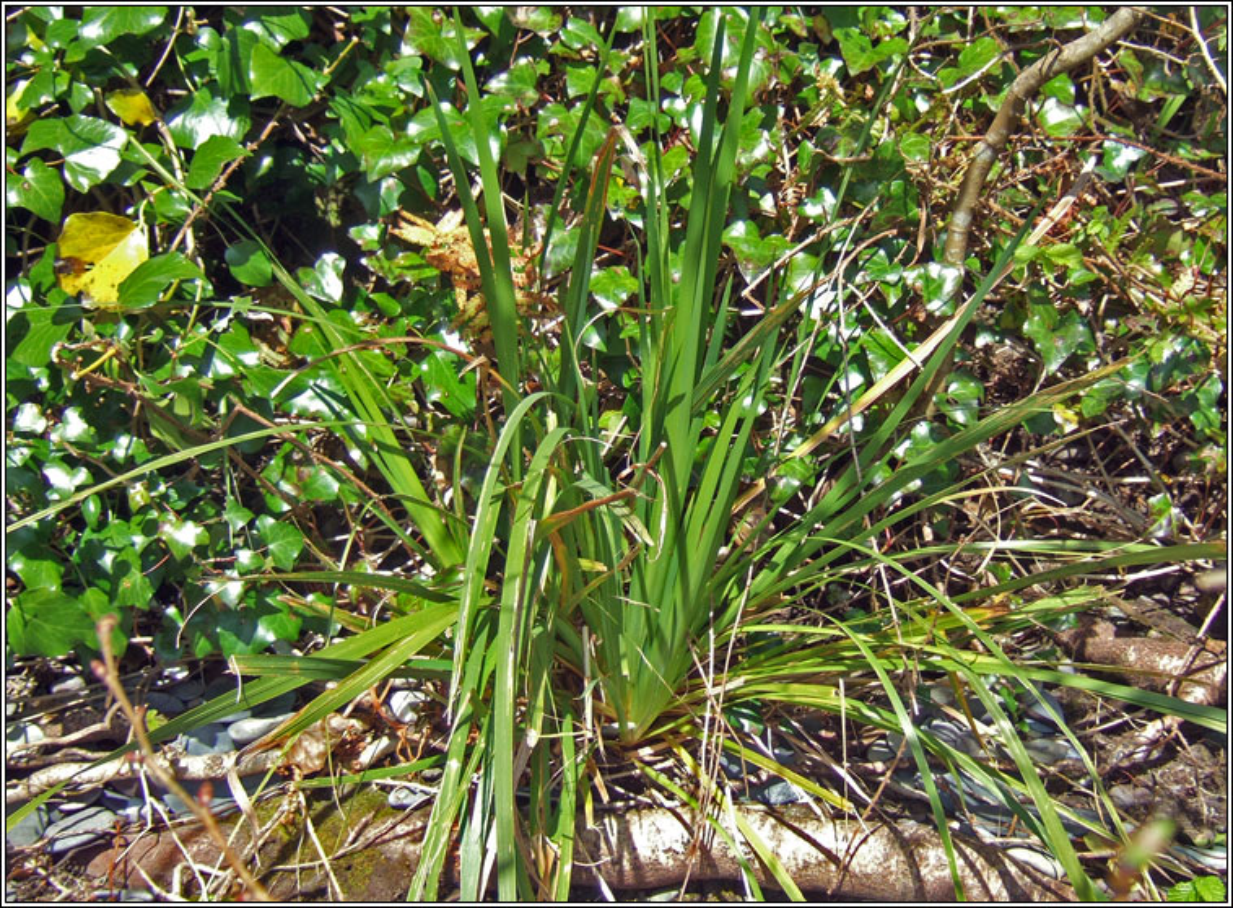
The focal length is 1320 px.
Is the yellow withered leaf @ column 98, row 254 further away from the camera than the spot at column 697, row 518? Yes
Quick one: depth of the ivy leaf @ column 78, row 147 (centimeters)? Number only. 99.3
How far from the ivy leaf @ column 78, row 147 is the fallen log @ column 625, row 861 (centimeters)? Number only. 65.9
